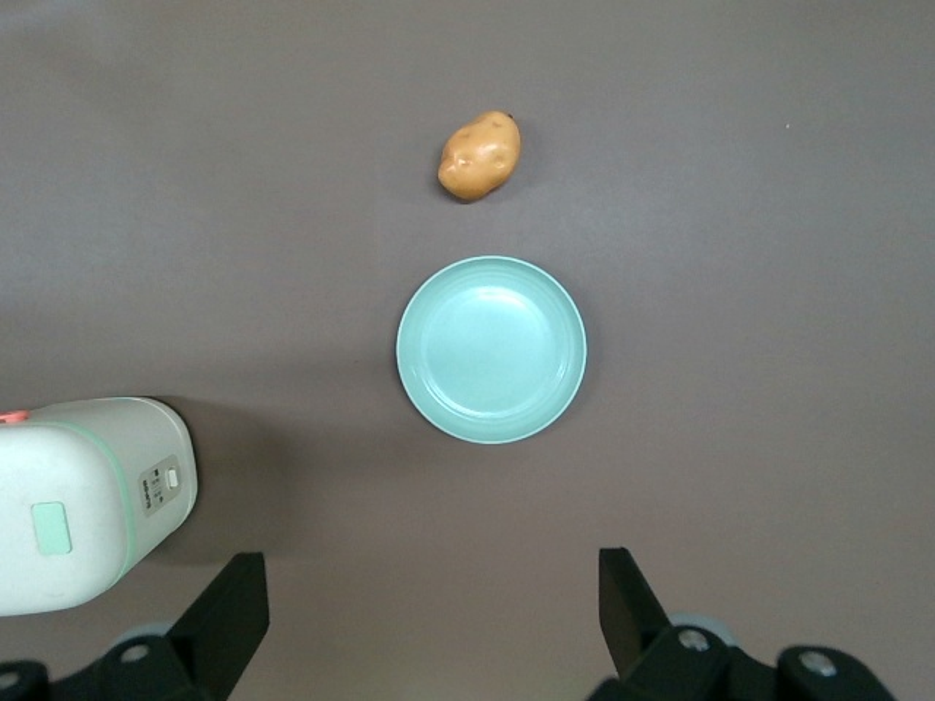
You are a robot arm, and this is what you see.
Question: Which would survive longer if the image were gradually cropped from the right: the orange-brown potato or the pale green button at (50, 519)?
Answer: the pale green button

Question: If a tape measure were stretched from the orange-brown potato to the pale green button at (50, 519), which way would it unroll in the image, right or left?
Answer: left

Question: If the pale green plate at (491, 346) and the orange-brown potato were each packed in a box cut exactly to size, which box would the orange-brown potato go into, the smaller box or the bigger box?
Answer: the smaller box

Question: A slot cut to match the width of the orange-brown potato is used for the pale green plate at (491, 346). Is the slot too narrow or too wide for it?
Answer: too narrow

